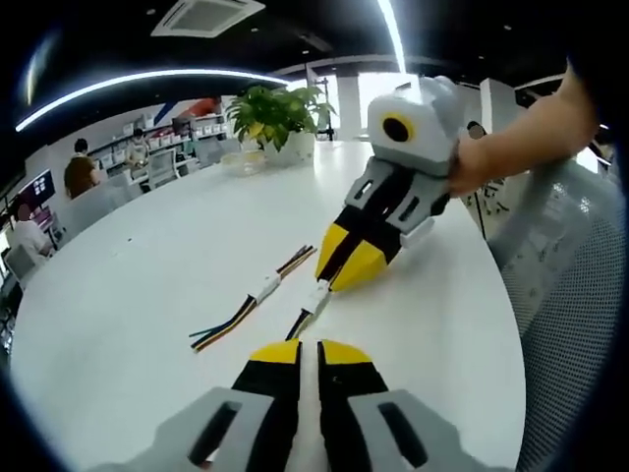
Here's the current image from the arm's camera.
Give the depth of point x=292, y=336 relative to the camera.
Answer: ~0.138 meters
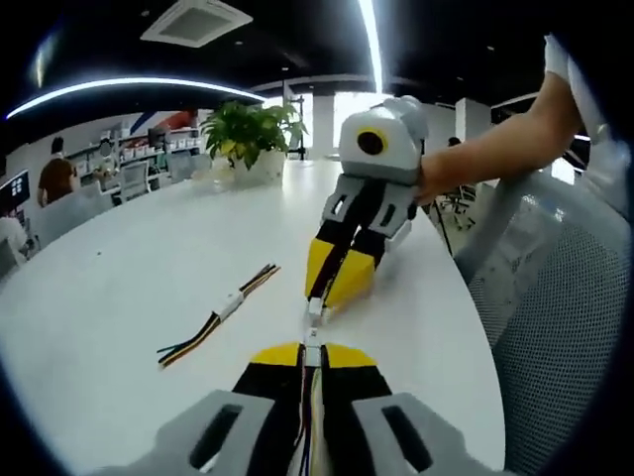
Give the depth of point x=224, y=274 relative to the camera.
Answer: ~0.223 meters
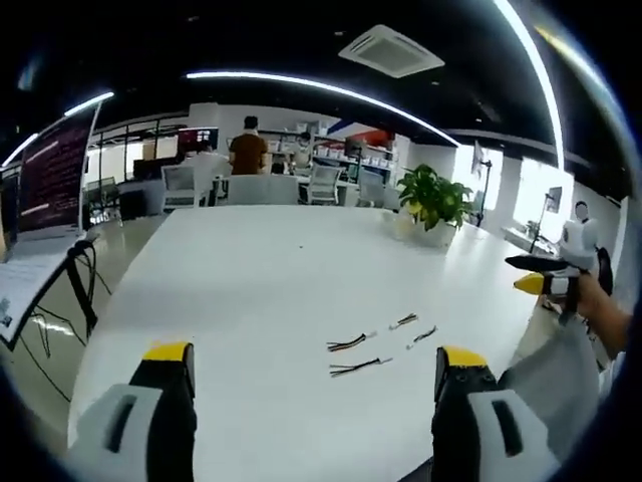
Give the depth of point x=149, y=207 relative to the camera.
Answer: ~3.073 meters
